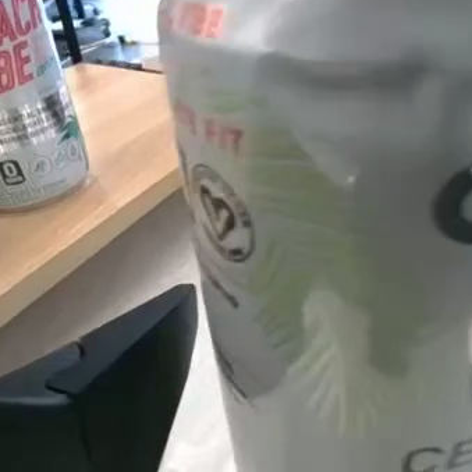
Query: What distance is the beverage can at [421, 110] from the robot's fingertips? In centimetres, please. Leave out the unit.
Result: 7.0
